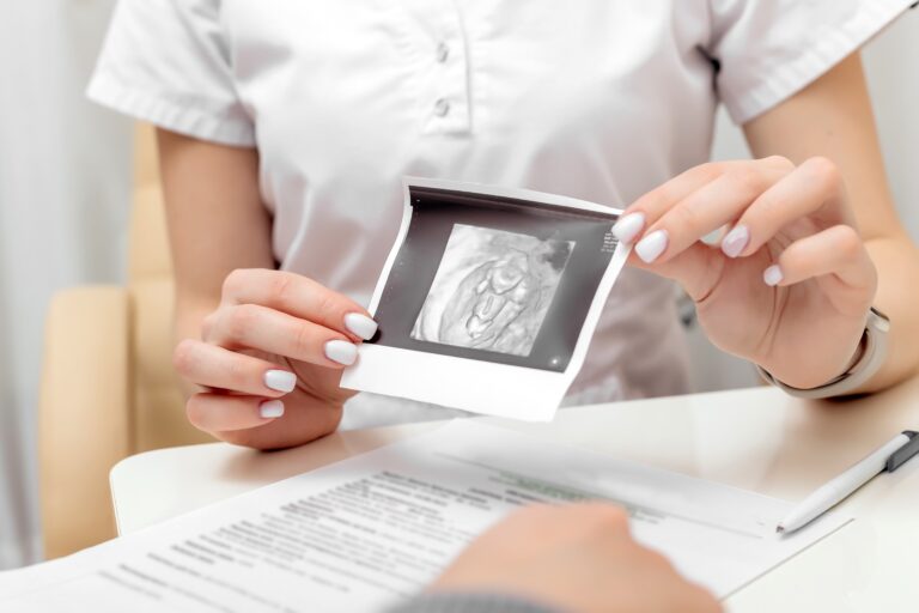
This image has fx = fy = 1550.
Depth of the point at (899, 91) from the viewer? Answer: 113.4 centimetres
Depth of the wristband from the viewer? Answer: 77.6 centimetres
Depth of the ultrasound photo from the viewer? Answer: 77.6 centimetres
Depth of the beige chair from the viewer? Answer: 101.9 centimetres
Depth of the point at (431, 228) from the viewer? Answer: 79.2 centimetres
